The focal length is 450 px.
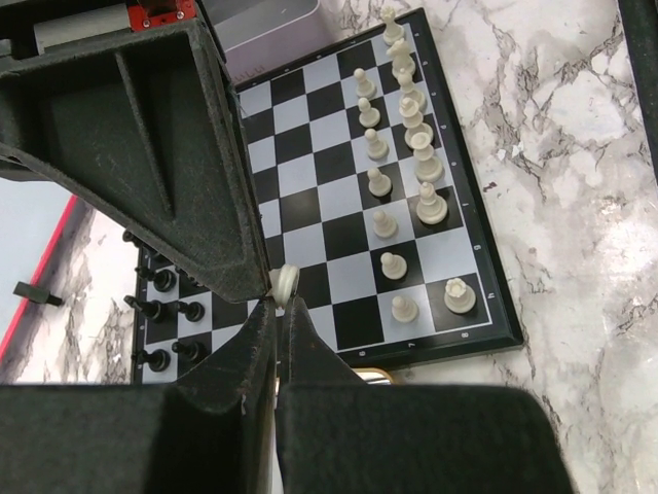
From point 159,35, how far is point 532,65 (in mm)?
299

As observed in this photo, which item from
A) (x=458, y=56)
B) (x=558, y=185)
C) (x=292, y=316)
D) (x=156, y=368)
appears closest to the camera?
(x=292, y=316)

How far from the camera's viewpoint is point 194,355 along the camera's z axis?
1.046 ft

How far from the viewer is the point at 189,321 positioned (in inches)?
13.29

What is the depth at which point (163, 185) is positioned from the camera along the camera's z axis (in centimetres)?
12.9

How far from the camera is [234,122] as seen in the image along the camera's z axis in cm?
15.2

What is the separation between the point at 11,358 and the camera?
1.375 ft

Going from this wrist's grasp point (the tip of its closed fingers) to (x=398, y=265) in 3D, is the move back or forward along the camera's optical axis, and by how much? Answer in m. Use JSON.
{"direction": "forward", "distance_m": 0.137}

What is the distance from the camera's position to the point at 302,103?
37.9 centimetres

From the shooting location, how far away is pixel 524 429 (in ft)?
0.108

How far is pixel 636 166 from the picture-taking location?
281 mm

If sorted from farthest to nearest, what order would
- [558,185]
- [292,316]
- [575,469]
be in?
1. [558,185]
2. [575,469]
3. [292,316]

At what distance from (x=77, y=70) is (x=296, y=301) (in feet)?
0.301

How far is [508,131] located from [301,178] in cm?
15.3

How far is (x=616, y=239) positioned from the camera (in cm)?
27.1

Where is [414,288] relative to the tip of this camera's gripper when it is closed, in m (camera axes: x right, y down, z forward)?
(0.069, 0.006, 0.137)

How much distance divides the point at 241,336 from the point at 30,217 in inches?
16.22

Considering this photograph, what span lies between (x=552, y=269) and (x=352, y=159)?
0.156 metres

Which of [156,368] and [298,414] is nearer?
[298,414]

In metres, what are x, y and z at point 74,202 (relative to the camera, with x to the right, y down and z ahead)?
(-0.258, -0.045, 0.436)

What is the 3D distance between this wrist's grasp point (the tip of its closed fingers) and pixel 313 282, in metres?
0.164

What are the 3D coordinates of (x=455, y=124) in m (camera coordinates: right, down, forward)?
(0.089, -0.087, 0.320)

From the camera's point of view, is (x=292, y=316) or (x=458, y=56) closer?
(x=292, y=316)

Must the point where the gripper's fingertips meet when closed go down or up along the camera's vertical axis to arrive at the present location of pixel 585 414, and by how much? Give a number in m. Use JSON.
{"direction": "down", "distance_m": 0.069}

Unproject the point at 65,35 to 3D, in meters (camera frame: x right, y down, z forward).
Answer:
(-0.075, -0.060, 0.123)

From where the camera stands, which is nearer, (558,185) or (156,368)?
(558,185)

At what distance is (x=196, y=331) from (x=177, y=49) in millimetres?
247
